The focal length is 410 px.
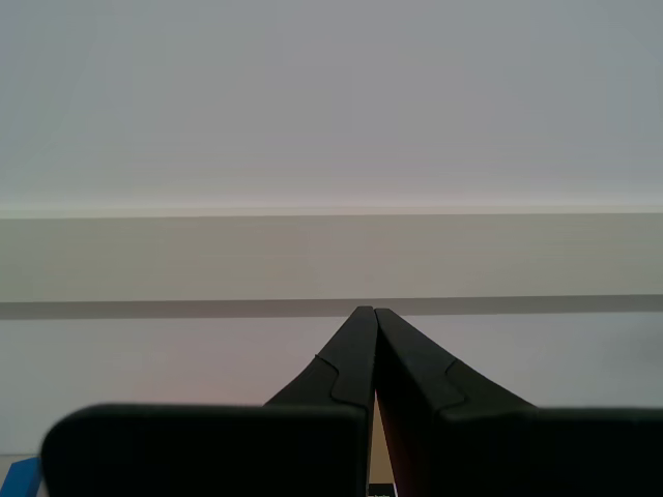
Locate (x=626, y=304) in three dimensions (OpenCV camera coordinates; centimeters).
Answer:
(35.2, 6.8, 48.3)

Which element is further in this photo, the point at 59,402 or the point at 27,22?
the point at 59,402

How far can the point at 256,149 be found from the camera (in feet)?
1.414

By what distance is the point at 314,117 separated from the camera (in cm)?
41.7

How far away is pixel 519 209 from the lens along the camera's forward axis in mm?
445

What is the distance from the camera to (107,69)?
40.2cm

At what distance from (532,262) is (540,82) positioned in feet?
0.629

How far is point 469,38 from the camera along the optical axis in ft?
1.271

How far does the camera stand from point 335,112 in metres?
0.415

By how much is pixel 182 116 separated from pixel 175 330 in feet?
0.831

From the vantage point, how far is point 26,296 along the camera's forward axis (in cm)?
48.7

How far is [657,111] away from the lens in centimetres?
41.3

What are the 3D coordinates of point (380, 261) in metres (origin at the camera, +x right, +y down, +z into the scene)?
(0.056, 0.015, 0.464)

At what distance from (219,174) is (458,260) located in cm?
28.1

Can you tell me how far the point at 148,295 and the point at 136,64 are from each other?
25.3cm

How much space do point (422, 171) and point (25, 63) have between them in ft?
1.356

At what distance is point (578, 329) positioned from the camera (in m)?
0.498

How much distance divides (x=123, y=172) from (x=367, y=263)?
0.285 meters

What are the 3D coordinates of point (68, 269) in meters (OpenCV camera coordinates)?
(-0.306, 0.025, 0.474)
